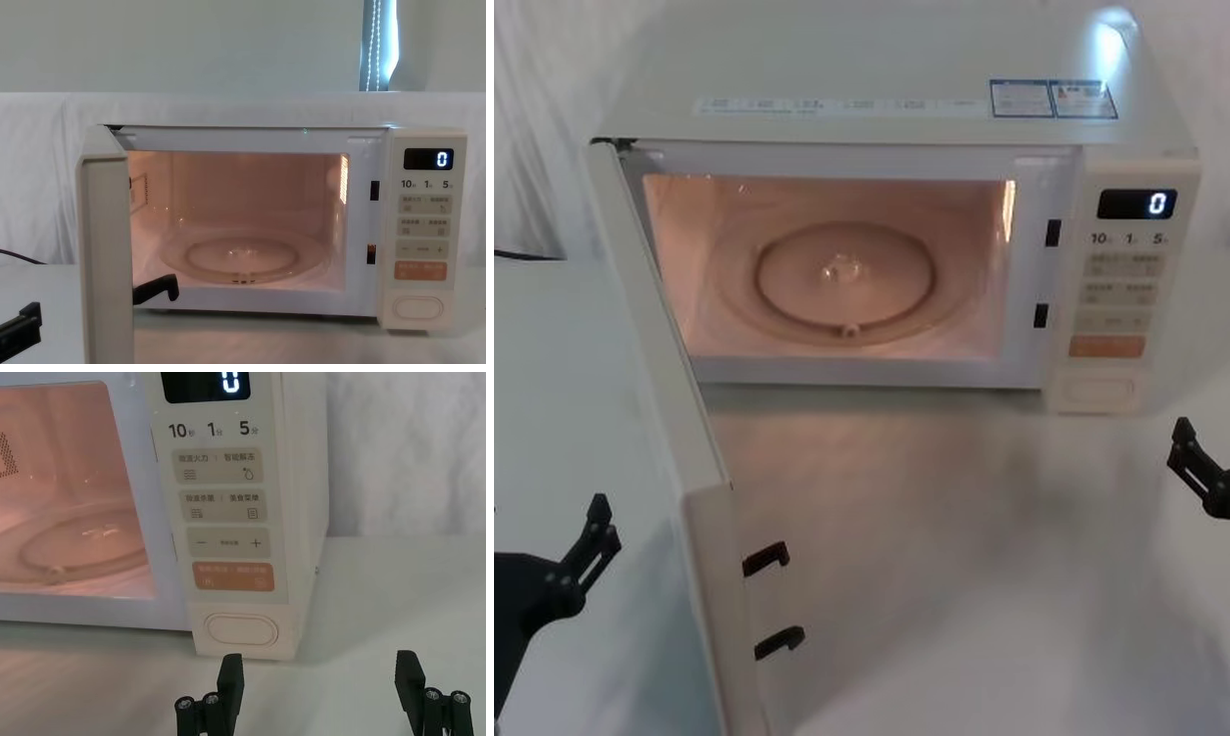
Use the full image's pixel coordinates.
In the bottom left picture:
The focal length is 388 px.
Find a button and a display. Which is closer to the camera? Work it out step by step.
Button: pixel (243, 629), depth ≈ 28.8 cm
Display: pixel (206, 379), depth ≈ 21.8 cm
Comparison: 21.8 < 28.8
Closer: display
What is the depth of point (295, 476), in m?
0.27
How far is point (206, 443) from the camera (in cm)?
23.4
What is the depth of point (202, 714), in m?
0.15
